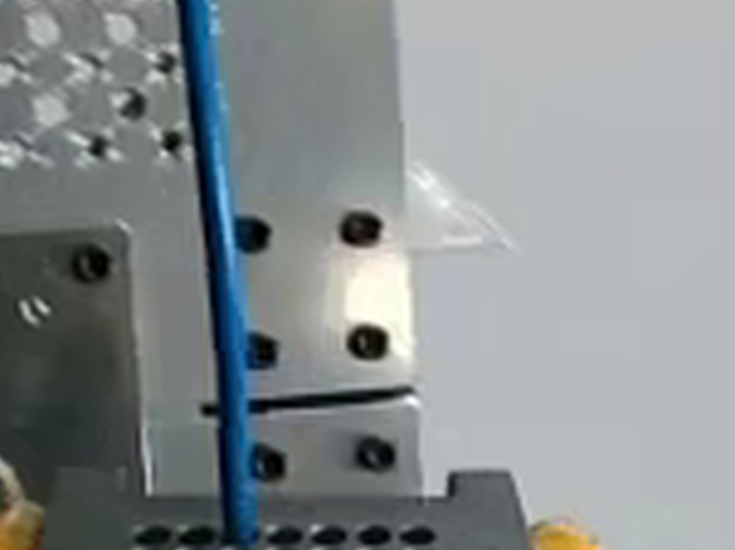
Along the camera's viewing axis, the spot at (x=338, y=216) is thirty-nine centimetres out.
The spot at (x=153, y=479) appears at a camera distance of thirty-seven centimetres.
The real-world distance between the spot at (x=275, y=119) and the spot at (x=386, y=99) is approximately three centimetres.
The direct distance between the spot at (x=338, y=216) and the spot at (x=153, y=479) works out to eight centimetres.
The z-distance from the camera to the spot at (x=644, y=240) is forty-four centimetres.
